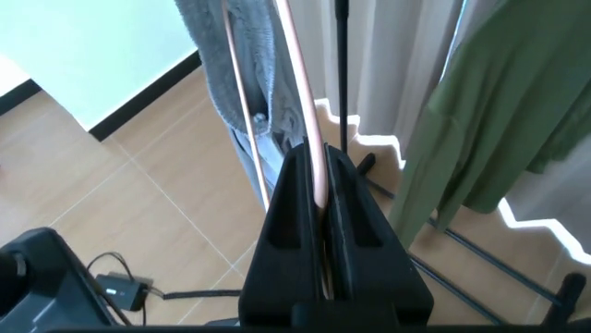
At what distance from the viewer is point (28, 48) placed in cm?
131.5

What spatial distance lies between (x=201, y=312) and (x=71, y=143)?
1.260m

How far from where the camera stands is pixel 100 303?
0.366m

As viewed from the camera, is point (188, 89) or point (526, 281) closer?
point (526, 281)

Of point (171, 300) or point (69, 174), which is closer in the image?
point (171, 300)

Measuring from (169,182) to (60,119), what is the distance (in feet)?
3.177

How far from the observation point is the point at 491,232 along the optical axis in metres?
0.995

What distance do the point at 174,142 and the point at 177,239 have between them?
511mm

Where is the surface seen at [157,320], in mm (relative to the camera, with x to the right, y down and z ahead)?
(-503, 568, 1109)

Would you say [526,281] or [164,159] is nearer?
[526,281]

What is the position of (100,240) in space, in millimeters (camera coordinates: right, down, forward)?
(-863, 330, 1338)

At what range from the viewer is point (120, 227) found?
4.448 feet

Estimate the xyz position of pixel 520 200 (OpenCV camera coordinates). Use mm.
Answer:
(777, 113, 1019)

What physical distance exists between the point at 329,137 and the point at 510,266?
799mm

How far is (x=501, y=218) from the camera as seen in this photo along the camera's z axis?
1.008 metres

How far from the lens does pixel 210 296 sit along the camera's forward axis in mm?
1107

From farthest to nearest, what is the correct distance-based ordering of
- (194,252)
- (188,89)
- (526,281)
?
(188,89) → (194,252) → (526,281)

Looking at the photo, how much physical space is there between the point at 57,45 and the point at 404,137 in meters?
1.597

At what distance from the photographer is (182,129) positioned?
61.23 inches

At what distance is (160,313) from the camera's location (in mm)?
1120

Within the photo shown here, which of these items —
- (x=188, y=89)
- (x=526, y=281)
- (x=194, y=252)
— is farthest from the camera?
(x=188, y=89)

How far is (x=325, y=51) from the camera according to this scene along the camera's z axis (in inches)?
42.14

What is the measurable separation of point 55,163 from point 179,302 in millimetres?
1126
